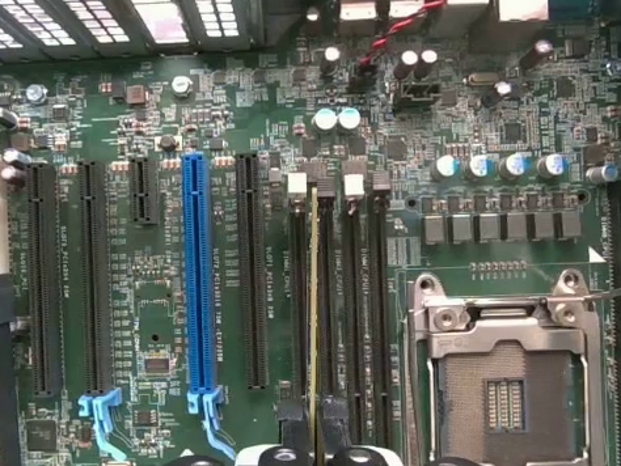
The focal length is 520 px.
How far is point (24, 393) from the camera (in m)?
0.206
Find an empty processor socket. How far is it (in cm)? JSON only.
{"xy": [503, 395], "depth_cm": 19.8}
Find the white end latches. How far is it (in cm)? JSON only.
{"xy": [296, 179], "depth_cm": 18.6}
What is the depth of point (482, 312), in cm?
19.8
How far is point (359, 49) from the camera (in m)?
0.202
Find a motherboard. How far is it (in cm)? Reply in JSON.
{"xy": [156, 125], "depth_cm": 20.5}
